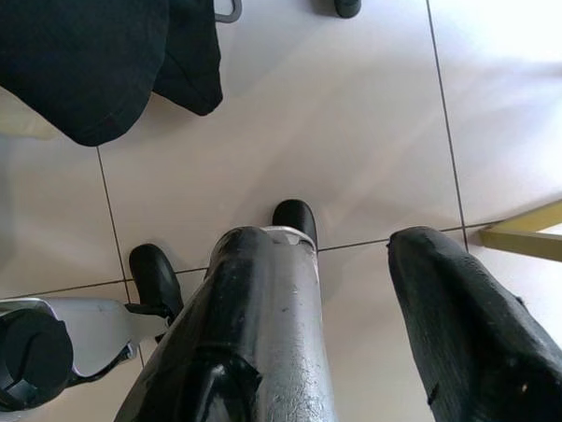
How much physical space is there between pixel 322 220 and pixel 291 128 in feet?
0.528

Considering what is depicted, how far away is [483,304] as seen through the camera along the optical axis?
0.212 ft

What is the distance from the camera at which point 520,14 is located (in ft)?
1.879

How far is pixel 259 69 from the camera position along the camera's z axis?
609 mm

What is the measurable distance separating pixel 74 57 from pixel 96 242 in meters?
0.537

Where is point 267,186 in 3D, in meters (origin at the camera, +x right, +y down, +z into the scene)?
(-0.023, -0.041, 0.635)

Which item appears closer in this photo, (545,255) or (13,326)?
(13,326)

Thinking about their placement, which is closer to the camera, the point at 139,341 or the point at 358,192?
the point at 139,341

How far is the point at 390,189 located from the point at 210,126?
315 millimetres

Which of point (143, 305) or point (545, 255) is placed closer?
point (545, 255)

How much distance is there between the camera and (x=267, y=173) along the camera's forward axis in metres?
0.632

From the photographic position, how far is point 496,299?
0.066 m

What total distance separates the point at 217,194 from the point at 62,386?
37.1cm

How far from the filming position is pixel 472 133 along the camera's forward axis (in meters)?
0.603

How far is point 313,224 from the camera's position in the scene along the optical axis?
2.044 feet

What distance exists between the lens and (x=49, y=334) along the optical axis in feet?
1.099

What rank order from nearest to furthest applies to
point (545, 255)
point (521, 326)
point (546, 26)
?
1. point (521, 326)
2. point (545, 255)
3. point (546, 26)

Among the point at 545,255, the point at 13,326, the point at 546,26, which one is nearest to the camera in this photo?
the point at 13,326

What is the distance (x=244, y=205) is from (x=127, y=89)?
40.7 cm

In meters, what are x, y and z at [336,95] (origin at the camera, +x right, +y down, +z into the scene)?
(0.089, -0.185, 0.609)

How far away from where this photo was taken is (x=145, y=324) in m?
0.547

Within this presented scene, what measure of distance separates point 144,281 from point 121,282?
74mm

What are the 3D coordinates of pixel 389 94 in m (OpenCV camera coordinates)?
(0.174, -0.186, 0.606)
